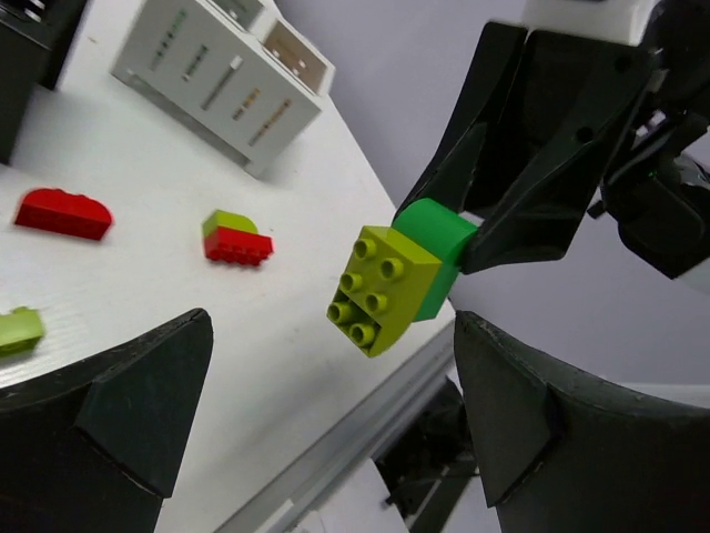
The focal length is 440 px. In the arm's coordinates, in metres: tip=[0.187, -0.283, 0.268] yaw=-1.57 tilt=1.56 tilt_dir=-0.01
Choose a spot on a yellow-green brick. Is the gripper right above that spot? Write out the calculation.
Yellow-green brick: pixel (17, 330)
Going straight down, the gripper lands at: (84, 464)
Error right in the image ≈ -0.074 m
Error up in the image ≈ 0.062 m
Image right, in the arm's axes = (cos(yaw), sin(yaw)) = (cos(-1.57), sin(-1.57)) = (0.001, -1.000)
Image up, in the arm's axes = (-sin(yaw), cos(yaw)) = (1.000, 0.001)
Move = error right × image right + error up × image up = -0.074 × (0.001, -1.000) + 0.062 × (1.000, 0.001) = (0.062, 0.074) m
New position = tip + move = (0.187, -0.283) + (0.062, 0.074) = (0.249, -0.209) m
Distance to move = √(0.062² + 0.074²) = 0.097 m
Lined up (within 0.02 m)? 0.097 ≥ 0.02, so no
